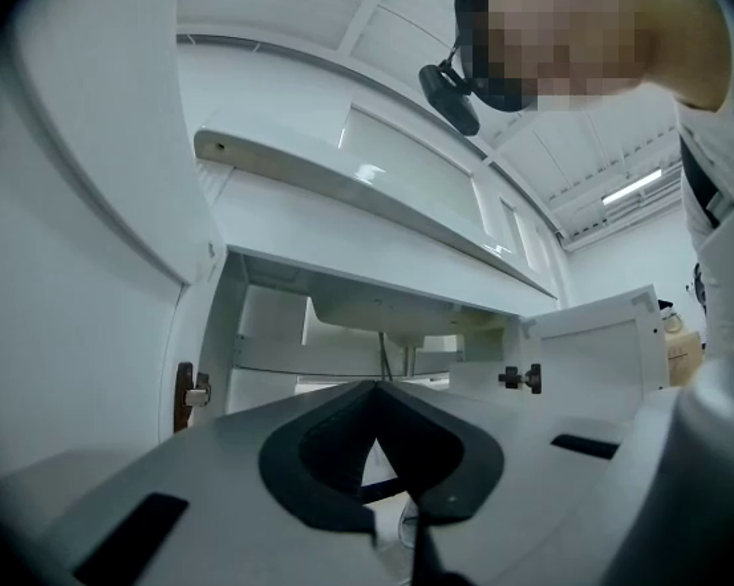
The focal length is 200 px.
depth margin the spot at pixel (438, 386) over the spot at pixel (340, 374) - 346 millimetres
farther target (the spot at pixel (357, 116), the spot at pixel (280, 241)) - the spot at pixel (357, 116)
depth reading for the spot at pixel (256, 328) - 551 millimetres
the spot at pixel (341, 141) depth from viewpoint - 1174 millimetres
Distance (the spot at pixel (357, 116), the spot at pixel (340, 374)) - 1917 millimetres
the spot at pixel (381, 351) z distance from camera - 667 millimetres
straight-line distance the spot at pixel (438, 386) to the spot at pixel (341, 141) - 1651 millimetres
